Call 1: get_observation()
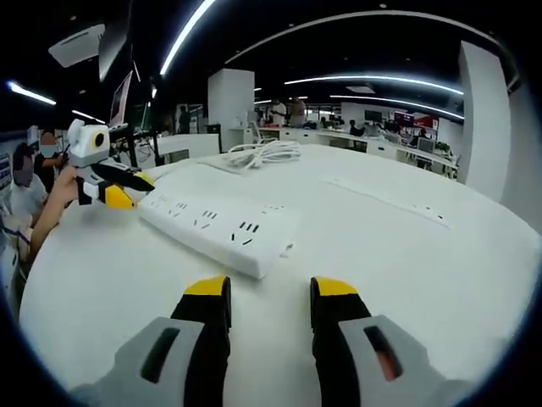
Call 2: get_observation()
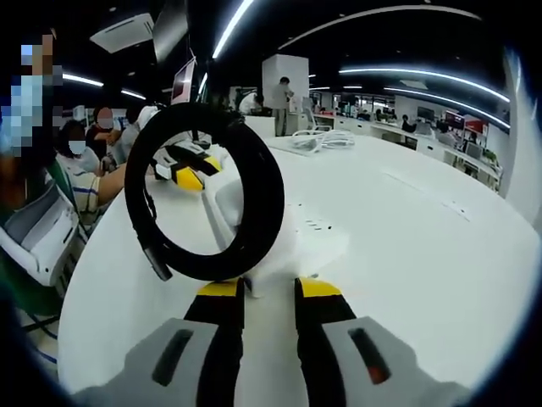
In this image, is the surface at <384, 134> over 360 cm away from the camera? no
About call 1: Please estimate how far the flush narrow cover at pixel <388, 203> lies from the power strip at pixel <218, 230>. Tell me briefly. Around 25.8 cm, point to point.
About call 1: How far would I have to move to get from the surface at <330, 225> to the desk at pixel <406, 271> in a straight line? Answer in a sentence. I get 10.3 cm.
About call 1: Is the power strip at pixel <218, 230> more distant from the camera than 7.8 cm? yes
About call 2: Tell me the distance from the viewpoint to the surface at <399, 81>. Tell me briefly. 312.9 cm.
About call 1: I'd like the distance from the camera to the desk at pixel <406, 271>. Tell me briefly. About 11.7 cm from the camera.
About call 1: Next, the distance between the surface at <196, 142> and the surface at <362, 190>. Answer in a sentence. It comes to 195.1 cm.
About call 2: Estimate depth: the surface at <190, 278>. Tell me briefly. About 13.3 cm.
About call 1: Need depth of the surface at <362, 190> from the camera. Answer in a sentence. That's 29.8 cm.
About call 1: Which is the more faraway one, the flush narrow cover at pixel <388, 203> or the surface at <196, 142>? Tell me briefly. Looks like the surface at <196, 142>.
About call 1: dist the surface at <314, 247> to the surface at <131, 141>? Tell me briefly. ~97.0 cm
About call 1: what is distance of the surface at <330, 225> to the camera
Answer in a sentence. I'd estimate 19.8 cm.
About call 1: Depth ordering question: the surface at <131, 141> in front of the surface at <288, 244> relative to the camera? no
